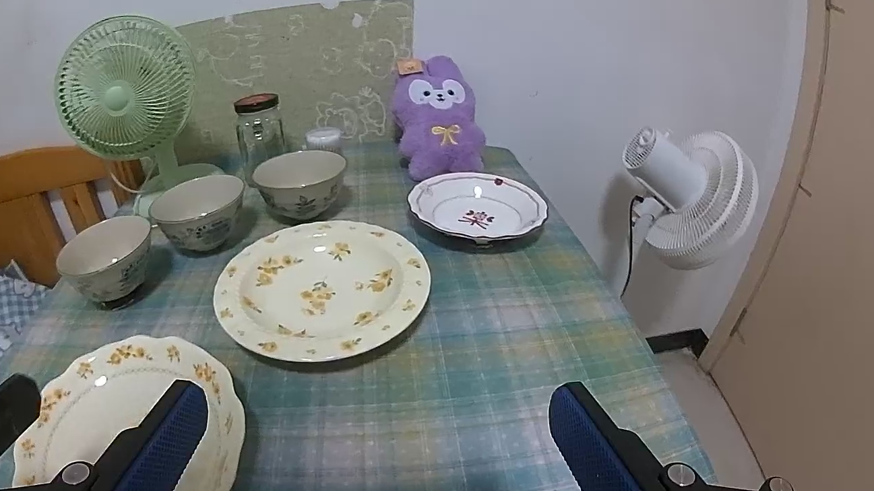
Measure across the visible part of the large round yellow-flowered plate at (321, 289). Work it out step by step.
Actual size ~ 20.4 cm
Edges: (213, 301), (430, 282)
Size in the image = sqrt((430 - 213)**2 + (301 - 282)**2) = 218 px
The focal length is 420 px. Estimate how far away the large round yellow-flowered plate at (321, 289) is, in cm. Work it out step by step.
Distance from the camera = focal length * actual size / size in the image = 420 * 20.4 / 218 = 39.3 cm
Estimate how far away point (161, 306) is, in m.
0.42
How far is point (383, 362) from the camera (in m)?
0.35
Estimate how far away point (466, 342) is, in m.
0.36
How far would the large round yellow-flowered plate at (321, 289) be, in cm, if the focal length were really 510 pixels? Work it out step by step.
Distance from the camera = focal length * actual size / size in the image = 510 * 20.4 / 218 = 47.7 cm
